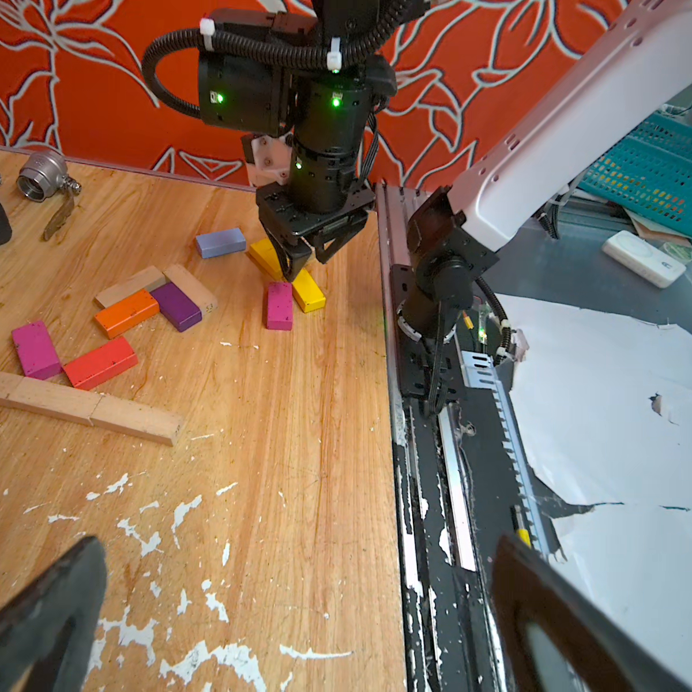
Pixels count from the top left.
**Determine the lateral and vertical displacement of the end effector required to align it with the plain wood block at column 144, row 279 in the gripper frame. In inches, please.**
7.2 left and 2.6 down

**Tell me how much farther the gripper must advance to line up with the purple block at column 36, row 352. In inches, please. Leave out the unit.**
10.5

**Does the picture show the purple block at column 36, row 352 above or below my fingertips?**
above

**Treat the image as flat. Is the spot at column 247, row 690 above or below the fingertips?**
below

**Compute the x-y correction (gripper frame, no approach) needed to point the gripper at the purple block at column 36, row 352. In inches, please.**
10.1 left and 3.8 down

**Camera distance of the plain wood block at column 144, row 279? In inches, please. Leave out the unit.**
18.0

